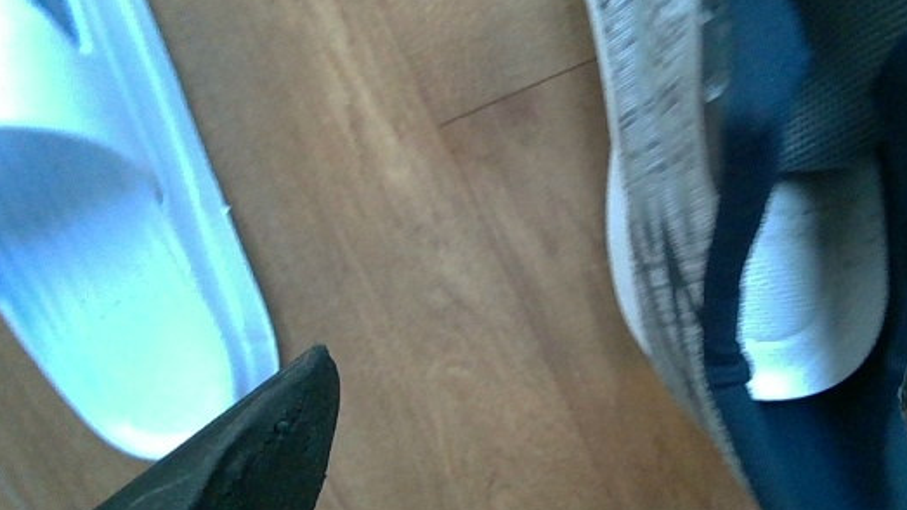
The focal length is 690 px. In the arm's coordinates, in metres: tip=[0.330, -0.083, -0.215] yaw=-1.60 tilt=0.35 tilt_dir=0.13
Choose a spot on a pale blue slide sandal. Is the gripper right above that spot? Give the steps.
Pale blue slide sandal: pixel (103, 198)
Where the gripper would land: (595, 218)
Gap right in the picture ~ -0.162 m
Gap up in the picture ~ 0.005 m
Picture right, in the arm's axes = (cos(yaw), sin(yaw)) = (cos(-1.60), sin(-1.60)) = (-0.029, -1.000)
Picture up, in the arm's axes = (-sin(yaw), cos(yaw)) = (1.000, -0.029)
Move = gap right * picture right + gap up * picture up = -0.162 * (-0.029, -1.000) + 0.005 * (1.000, -0.029) = (0.010, 0.162) m
Goal = tip + move = (0.330, -0.083) + (0.010, 0.162) = (0.340, 0.079) m
Distance to move = sqrt(0.010**2 + 0.162**2) = 0.162 m
Lined up (within 0.02 m)? 0.162 >= 0.02, so no
